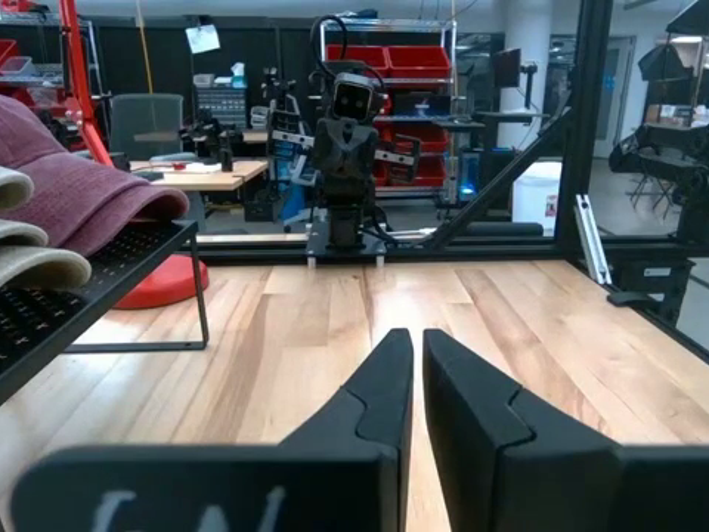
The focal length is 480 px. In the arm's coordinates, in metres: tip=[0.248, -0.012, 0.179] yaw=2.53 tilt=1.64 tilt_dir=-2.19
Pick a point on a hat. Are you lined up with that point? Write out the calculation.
Hat: at (3, 265)
Spot straight below the gripper: below the image
Gap right in the image ≈ -0.170 m
Gap up in the image ≈ 0.097 m
Image right, in the arm's axes = (cos(yaw), sin(yaw)) = (cos(2.53), sin(2.53)) = (-0.819, 0.574)
Image up, in the arm's axes = (-sin(yaw), cos(yaw)) = (-0.574, -0.819)
Move = gap right · image right + gap up · image up = -0.170 · (-0.819, 0.574) + 0.097 · (-0.574, -0.819) = (0.084, -0.177) m
New position = tip + move = (0.248, -0.012) + (0.084, -0.177) = (0.332, -0.189) m
Length of the move = √(0.084² + (-0.177)²) = 0.196 m
Lined up (within 0.02 m)? 0.196 ≥ 0.02, so no
